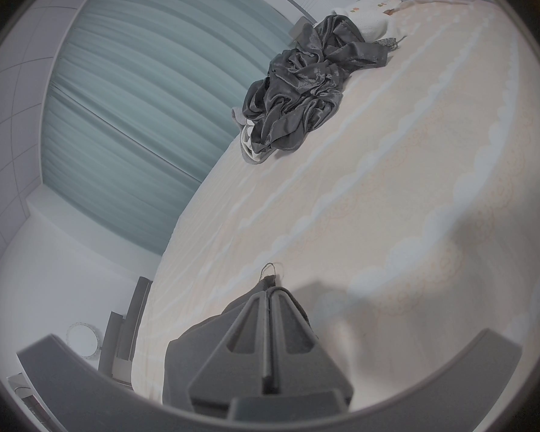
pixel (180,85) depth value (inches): 37.3
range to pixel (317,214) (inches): 5.4
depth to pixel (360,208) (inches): 4.2
